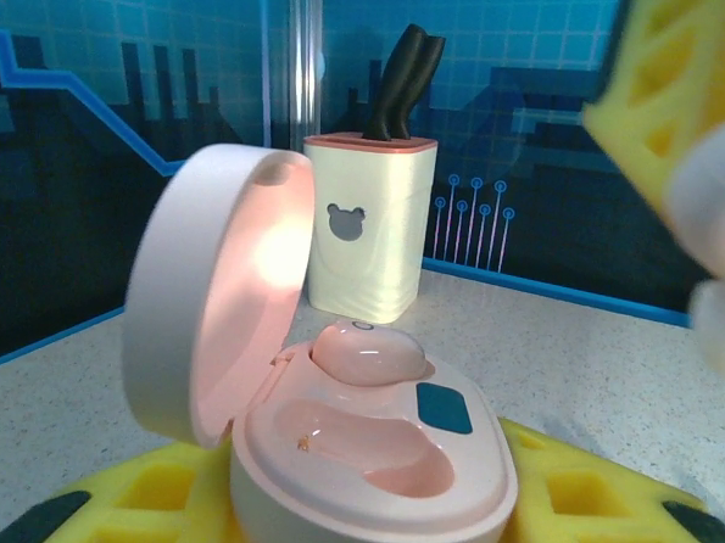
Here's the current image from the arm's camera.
Operator: How far from the camera would you say the pink charging case at x=379, y=470 is in centimeters? Round it. Format: JSON
Robot: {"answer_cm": 6}
Operator: The surface at x=335, y=285 — depth in centimeters? Round it. Format: JSON
Robot: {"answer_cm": 56}
Operator: Report the depth value at the surface at x=555, y=34. (Unit: centimeters) Round it. Format: JSON
Robot: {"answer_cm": 62}
Operator: Check which of the surface at x=134, y=203 and the surface at x=436, y=245 is farther from the camera. Format: JSON
Robot: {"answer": "surface at x=436, y=245"}
Operator: please estimate depth for the surface at x=651, y=449
(Unit: centimeters) Round it. Format: JSON
Robot: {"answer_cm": 37}
